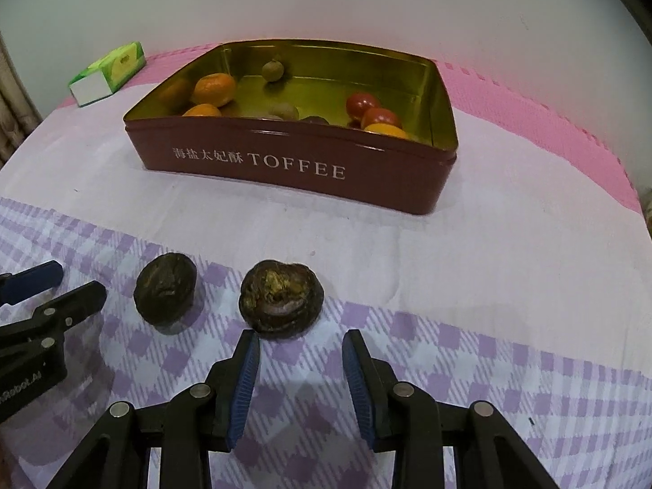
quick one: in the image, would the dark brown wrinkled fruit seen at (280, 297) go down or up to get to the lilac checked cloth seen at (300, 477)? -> down
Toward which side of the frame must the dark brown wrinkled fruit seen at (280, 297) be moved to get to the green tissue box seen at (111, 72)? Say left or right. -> left
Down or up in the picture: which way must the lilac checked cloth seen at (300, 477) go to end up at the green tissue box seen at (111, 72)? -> up
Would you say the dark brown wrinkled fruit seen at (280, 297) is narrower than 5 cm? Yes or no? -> yes
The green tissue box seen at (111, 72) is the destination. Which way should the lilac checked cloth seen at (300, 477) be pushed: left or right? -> left
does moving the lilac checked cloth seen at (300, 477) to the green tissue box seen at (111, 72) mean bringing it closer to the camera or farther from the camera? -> farther
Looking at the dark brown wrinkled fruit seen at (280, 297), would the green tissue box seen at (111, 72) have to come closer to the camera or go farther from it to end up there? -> closer
